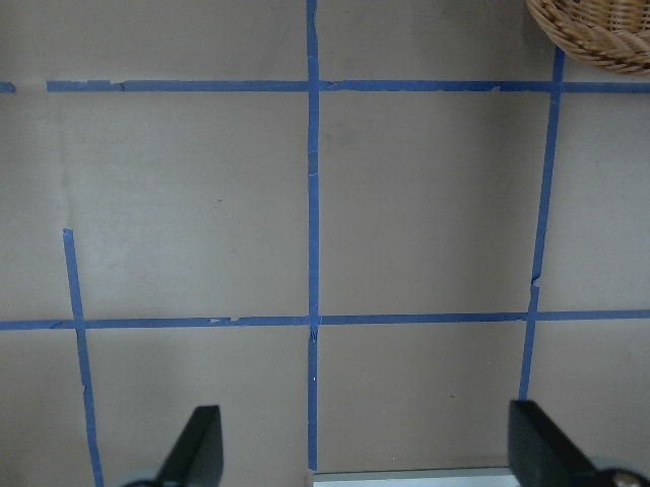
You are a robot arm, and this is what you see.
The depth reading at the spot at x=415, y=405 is 20.9 inches.
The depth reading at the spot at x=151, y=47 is 17.1 inches.
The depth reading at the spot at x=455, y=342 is 20.3 inches.
